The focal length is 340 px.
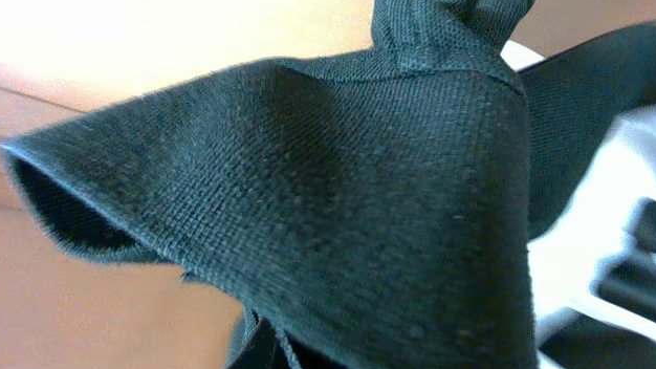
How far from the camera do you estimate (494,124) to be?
8.3 centimetres

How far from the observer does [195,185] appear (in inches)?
2.77

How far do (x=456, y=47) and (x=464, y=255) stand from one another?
6.6cm

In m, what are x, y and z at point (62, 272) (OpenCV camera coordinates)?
(-0.250, 0.082, 0.315)

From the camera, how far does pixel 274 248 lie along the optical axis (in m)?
0.062

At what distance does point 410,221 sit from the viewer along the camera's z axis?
0.220 feet

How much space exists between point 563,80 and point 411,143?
0.300 feet

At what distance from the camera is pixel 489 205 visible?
7.1 cm

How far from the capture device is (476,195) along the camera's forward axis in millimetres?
71

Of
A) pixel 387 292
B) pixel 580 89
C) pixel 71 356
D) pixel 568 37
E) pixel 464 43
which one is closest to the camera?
pixel 387 292

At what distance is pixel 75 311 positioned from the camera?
312 mm

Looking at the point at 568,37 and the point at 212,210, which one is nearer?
the point at 212,210

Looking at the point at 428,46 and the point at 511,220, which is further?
the point at 428,46

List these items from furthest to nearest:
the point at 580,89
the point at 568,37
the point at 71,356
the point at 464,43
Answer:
the point at 71,356 > the point at 568,37 > the point at 580,89 > the point at 464,43

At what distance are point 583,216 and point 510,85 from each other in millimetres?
135

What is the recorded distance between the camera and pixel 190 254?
6.1cm

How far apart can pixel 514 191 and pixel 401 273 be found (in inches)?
1.40

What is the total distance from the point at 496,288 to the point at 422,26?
80mm

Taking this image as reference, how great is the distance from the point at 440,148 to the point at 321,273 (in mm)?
41

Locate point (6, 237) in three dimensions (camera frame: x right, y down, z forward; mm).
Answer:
(-285, 47, 297)

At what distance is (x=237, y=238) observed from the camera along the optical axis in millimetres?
63

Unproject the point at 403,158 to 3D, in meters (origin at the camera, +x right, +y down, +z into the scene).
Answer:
(0.017, -0.006, 0.078)

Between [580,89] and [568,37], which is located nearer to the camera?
[580,89]
